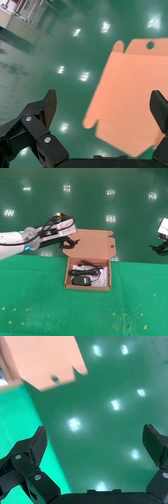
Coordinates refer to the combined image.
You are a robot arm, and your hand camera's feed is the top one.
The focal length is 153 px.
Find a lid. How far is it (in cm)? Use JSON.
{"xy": [142, 94], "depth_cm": 42.1}
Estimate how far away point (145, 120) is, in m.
0.397
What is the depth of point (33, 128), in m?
0.096
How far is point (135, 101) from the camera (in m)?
0.428
